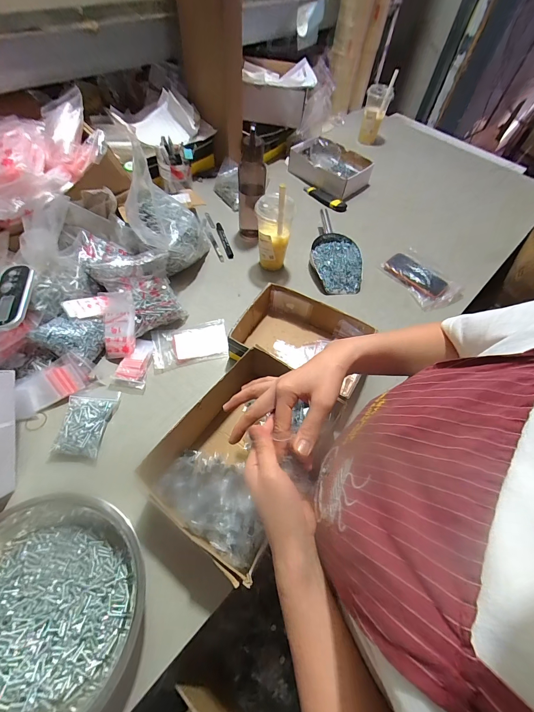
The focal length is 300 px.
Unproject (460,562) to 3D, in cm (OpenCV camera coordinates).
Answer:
(11.4, 12.2, 17.4)

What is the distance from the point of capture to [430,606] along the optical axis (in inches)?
6.73

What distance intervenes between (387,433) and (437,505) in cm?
8.0

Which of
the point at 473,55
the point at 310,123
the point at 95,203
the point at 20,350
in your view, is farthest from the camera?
the point at 473,55

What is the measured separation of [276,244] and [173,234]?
232mm

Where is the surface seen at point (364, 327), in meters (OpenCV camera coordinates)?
(0.196, -0.058, 0.595)

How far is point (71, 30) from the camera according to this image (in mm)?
632

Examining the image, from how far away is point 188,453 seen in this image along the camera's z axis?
476 millimetres

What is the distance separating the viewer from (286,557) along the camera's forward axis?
28.2cm

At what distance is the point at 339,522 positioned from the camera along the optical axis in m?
0.27

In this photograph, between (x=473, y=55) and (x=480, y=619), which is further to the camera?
(x=473, y=55)

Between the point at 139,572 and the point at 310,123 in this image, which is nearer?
the point at 139,572

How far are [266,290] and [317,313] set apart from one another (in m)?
0.12

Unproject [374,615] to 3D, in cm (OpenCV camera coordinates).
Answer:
(7.1, 17.2, 19.5)

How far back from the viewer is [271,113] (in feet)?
3.29

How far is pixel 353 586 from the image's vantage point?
0.23 metres

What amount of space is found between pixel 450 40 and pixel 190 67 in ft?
5.96

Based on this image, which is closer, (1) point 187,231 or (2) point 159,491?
(2) point 159,491

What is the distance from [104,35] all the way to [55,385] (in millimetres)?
792

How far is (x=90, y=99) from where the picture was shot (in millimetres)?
879

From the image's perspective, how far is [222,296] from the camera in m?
0.70

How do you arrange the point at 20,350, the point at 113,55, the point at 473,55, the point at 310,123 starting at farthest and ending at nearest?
the point at 473,55 → the point at 310,123 → the point at 113,55 → the point at 20,350

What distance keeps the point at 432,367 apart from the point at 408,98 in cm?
221.6
